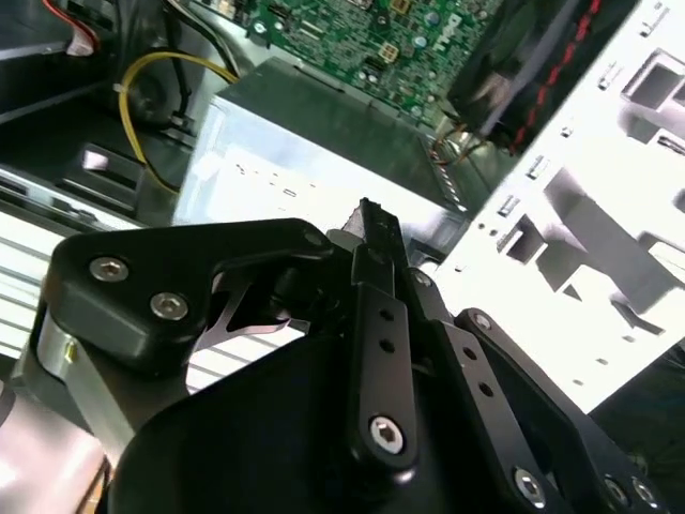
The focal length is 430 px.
1. Distance of the spot at pixel x=448, y=184 from the lens?
10.0 inches
2. how about the spot at pixel x=214, y=77, is it farther than 6 inches from the camera
yes
3. Do you think the spot at pixel x=423, y=24 or the spot at pixel x=286, y=447 is closer to the camera?
the spot at pixel x=286, y=447
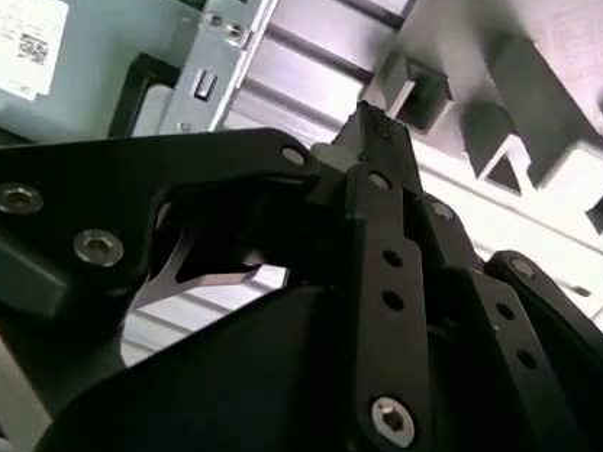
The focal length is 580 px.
4. Distance of the spot at pixel x=52, y=215 from the lens?
3.1 inches
5. how about the spot at pixel x=167, y=444, is it farther than 4 inches from the camera
no
6. Do you think the spot at pixel x=516, y=223 or the spot at pixel x=222, y=312 is closer to the camera?
the spot at pixel x=516, y=223
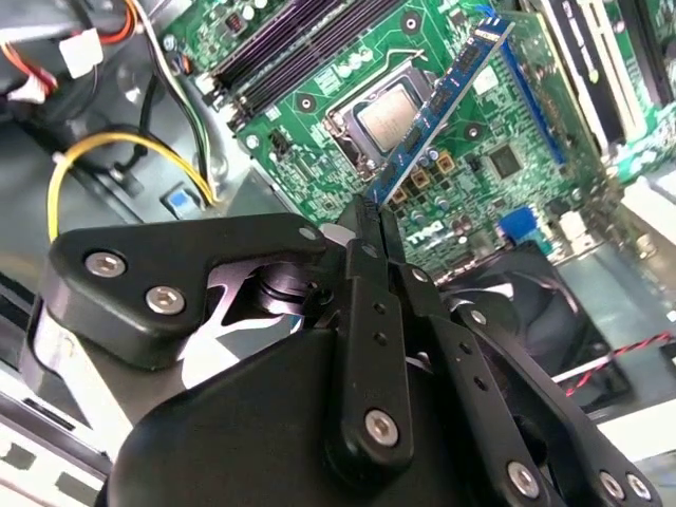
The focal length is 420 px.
7. Distance of the spot at pixel x=259, y=255 from the lens?
4.0 inches
8. how about the spot at pixel x=494, y=227, is it farther than 5.7 inches from the camera
yes
9. Do you think the spot at pixel x=104, y=362 or the spot at pixel x=398, y=327 is closer to the camera?
the spot at pixel x=104, y=362
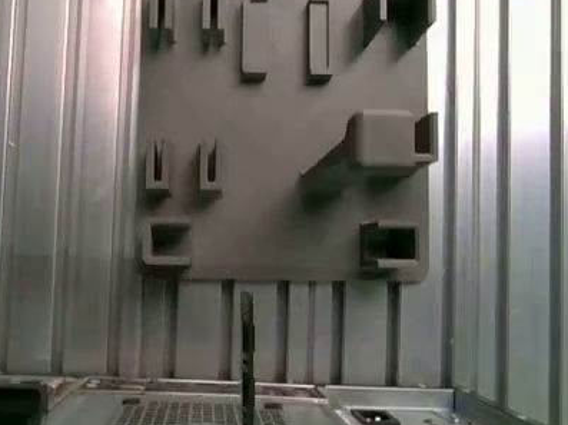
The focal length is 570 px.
10. Distance of the spot at pixel x=235, y=215 from the lens?
15.7 inches
11. how about the spot at pixel x=213, y=221, is it farther than 33 inches from the camera
no
12. Do you think the spot at pixel x=326, y=404 or the spot at pixel x=145, y=13 is closer to the camera?
the spot at pixel x=326, y=404
